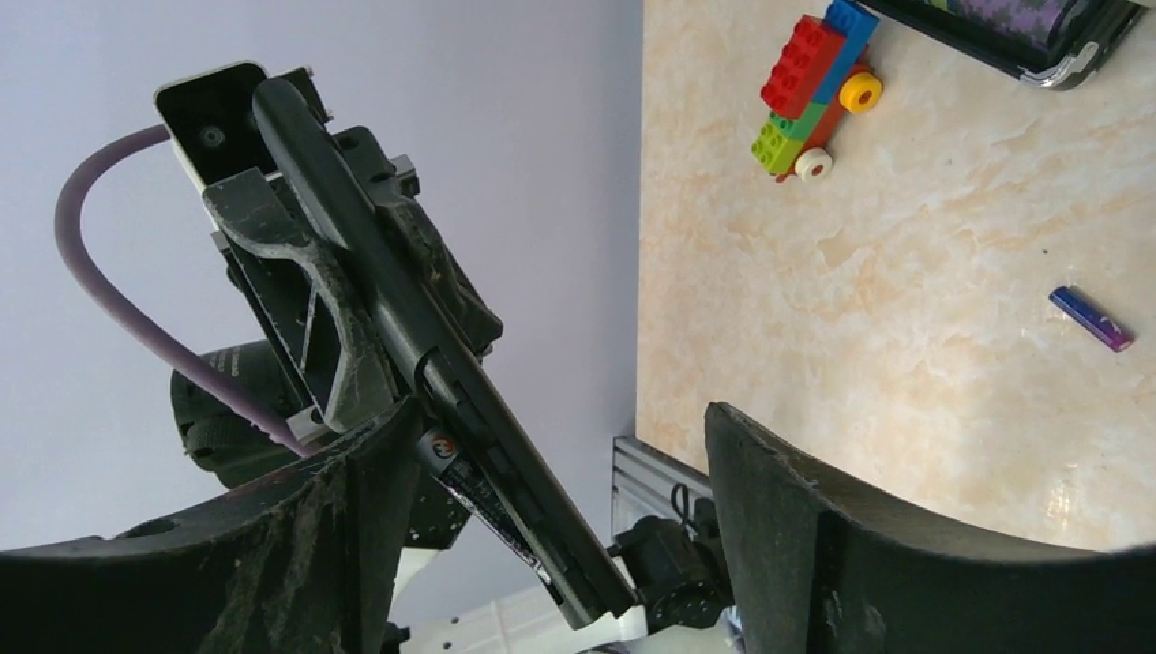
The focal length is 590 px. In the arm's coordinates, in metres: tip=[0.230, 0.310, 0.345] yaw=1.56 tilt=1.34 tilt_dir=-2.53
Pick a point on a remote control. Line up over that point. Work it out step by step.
Remote control: pixel (389, 307)
Where the gripper would land: right of the image
Offset right in the image ~ 0.009 m (measured in the arm's xy plane; from this camera angle, the point appears left of the landing spot)
Offset up in the image ~ 0.024 m
Image right, in the arm's axes = (cos(yaw), sin(yaw)) = (cos(1.56), sin(1.56)) = (0.011, 1.000)
Image up, in the arm's axes = (-sin(yaw), cos(yaw)) = (-1.000, 0.011)
Move = offset right * image right + offset up * image up = 0.009 * (0.011, 1.000) + 0.024 * (-1.000, 0.011) = (-0.024, 0.009) m
New position = tip + move = (0.230, 0.310) + (-0.024, 0.009) = (0.206, 0.319) m
Distance to move = sqrt((-0.024)**2 + 0.009**2) = 0.026 m
Already lined up (within 0.02 m)? 0.026 >= 0.02, so no
